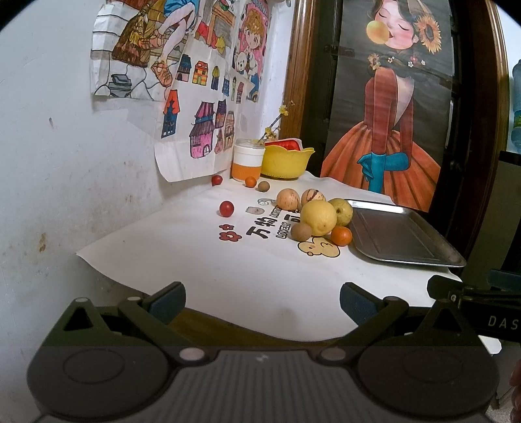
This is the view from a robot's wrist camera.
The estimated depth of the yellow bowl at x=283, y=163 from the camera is 67.7 cm.
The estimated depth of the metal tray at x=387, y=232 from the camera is 42.3 cm.
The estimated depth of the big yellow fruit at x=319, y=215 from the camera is 34.7 cm.
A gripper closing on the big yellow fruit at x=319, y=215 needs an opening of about 5.5 cm.
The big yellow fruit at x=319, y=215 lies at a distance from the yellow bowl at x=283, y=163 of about 36.9 cm.
